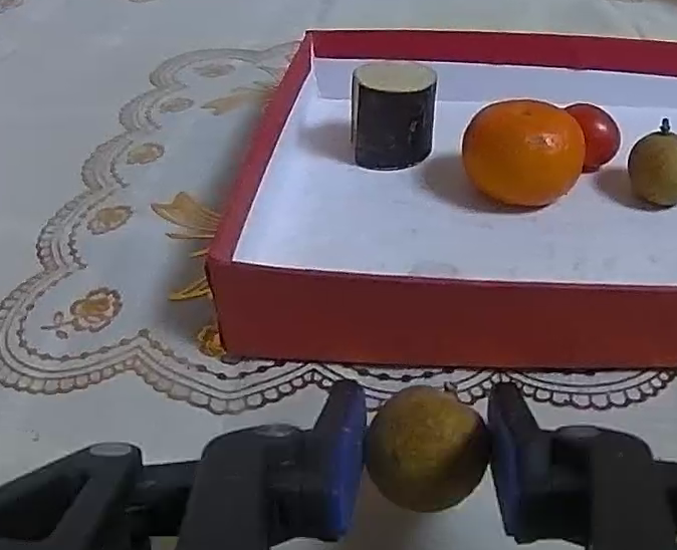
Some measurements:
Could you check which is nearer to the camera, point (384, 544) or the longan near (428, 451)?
the longan near (428, 451)
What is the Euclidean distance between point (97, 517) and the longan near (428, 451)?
6.4 cm
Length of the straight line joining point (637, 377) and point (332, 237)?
11.5 cm
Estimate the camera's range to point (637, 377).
20.1 cm
